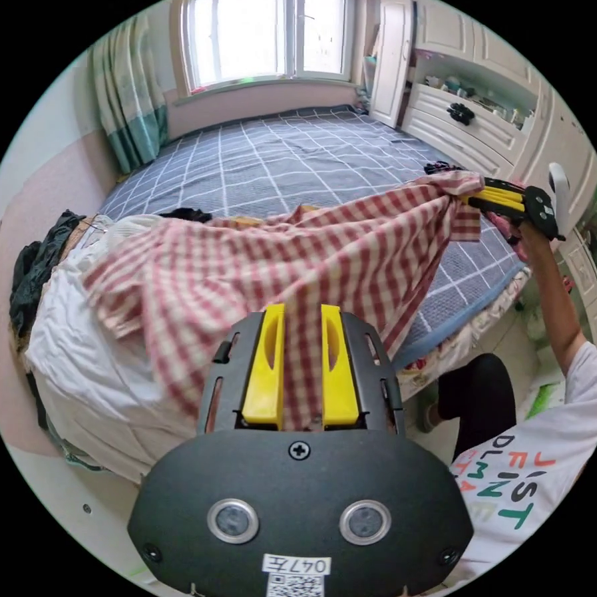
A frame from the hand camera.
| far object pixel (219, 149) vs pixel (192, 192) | Pixel (219, 149) |
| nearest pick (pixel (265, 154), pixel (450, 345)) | Pixel (450, 345) |
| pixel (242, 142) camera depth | 88.7 centimetres |
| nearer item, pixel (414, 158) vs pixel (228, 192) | Pixel (228, 192) |
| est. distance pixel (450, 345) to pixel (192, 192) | 98.9 centimetres |
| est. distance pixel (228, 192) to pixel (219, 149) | 61.5 centimetres |
